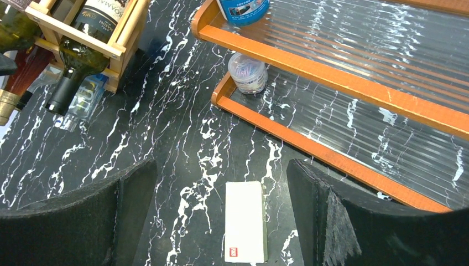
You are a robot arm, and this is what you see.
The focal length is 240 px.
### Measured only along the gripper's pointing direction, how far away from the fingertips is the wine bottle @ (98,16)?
310 mm.

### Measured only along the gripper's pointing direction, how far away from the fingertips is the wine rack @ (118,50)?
249 mm.

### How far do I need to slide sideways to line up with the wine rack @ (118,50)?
Left: 166 mm.

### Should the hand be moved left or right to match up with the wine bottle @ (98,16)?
Left.

